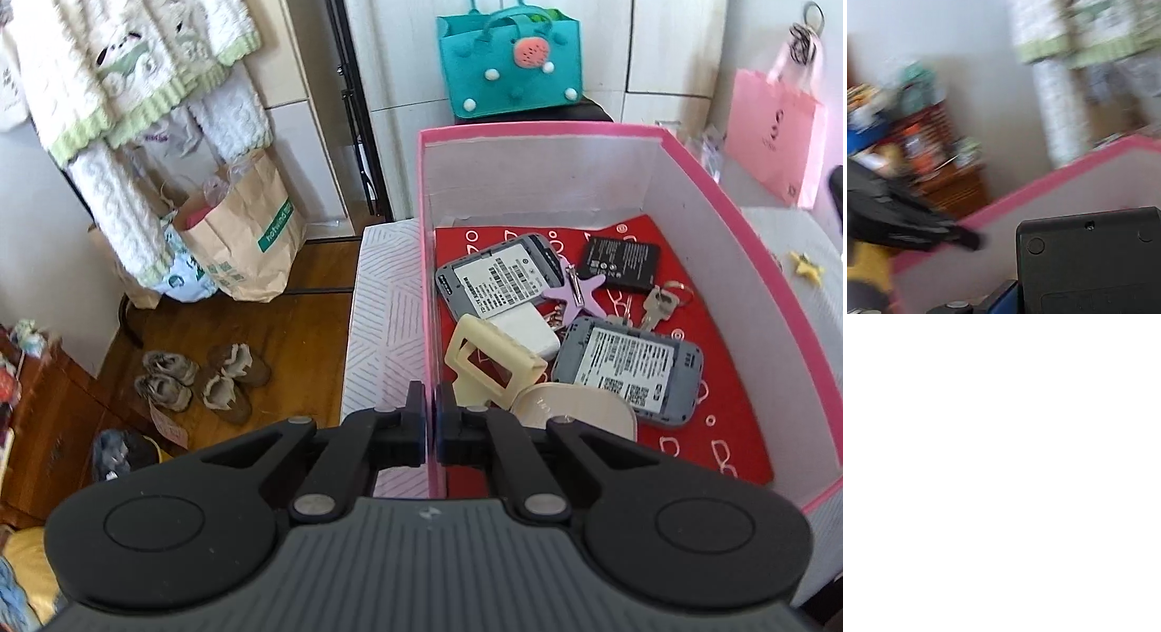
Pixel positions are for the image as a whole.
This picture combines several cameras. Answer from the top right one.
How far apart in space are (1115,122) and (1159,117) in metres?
0.183

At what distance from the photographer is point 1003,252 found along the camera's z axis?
15.21 inches

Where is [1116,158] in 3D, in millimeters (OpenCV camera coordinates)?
(120, 1, 416)

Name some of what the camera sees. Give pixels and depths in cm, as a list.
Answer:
- flat black slab (1099,299): 11.2 cm

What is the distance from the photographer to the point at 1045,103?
3.575ft

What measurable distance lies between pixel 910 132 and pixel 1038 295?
1.188 meters

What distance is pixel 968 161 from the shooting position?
127.1cm

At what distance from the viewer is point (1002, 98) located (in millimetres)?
1591

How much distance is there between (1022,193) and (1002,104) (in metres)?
1.244

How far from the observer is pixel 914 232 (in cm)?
29.0

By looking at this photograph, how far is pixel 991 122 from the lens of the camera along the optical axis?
160.3cm

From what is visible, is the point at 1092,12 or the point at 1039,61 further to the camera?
the point at 1039,61

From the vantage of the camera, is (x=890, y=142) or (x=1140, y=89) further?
(x=1140, y=89)

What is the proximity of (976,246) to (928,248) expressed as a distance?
0.072 metres

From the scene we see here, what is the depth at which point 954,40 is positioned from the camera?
1.470m

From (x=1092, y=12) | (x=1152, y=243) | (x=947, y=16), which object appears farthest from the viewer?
(x=947, y=16)

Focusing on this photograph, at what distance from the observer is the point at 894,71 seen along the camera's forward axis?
4.506 ft

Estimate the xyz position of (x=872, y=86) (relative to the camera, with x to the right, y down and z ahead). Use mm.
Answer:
(-479, -257, 1365)
